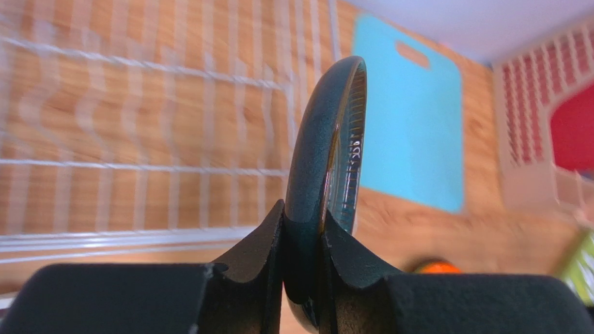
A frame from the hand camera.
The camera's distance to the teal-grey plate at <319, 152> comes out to 107 mm.
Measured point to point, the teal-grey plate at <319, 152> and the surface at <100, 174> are 284 mm apart.
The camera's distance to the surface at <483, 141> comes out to 600 mm.
